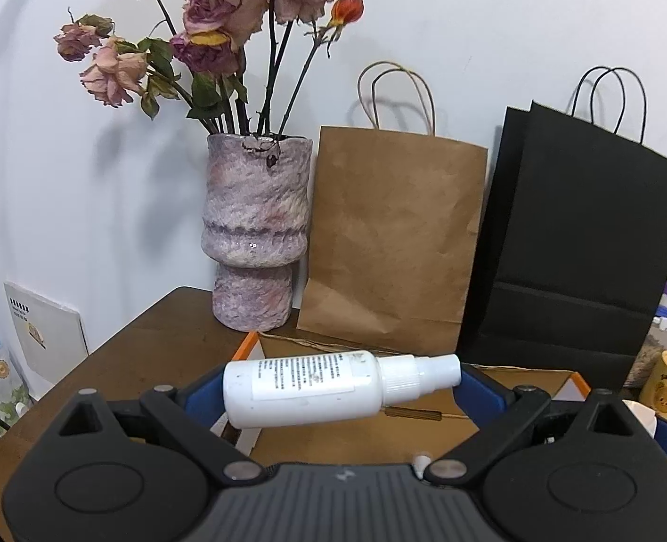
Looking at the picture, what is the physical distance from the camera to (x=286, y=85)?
1.407 ft

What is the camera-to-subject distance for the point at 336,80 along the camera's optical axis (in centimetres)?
41.6

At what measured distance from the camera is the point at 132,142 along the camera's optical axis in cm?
50.3

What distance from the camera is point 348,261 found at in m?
0.43

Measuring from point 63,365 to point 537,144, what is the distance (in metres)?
1.14

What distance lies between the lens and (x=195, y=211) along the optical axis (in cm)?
52.0

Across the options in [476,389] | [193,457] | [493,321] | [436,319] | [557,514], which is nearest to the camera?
[557,514]

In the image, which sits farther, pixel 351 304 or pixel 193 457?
pixel 351 304

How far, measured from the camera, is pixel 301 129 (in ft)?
1.47

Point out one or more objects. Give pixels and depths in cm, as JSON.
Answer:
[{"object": "spray bottle", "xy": [302, 386], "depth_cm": 11.9}]

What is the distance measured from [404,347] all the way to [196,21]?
419mm

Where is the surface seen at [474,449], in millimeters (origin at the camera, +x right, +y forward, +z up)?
(30, 64, -38)

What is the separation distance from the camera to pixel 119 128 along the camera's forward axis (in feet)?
1.63

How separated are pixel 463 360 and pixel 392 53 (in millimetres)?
402

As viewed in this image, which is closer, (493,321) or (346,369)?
(346,369)

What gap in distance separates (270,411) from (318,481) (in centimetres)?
6.4

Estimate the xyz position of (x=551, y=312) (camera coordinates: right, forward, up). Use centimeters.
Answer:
(25.1, 34.7, -4.6)

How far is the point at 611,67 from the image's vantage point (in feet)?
1.04
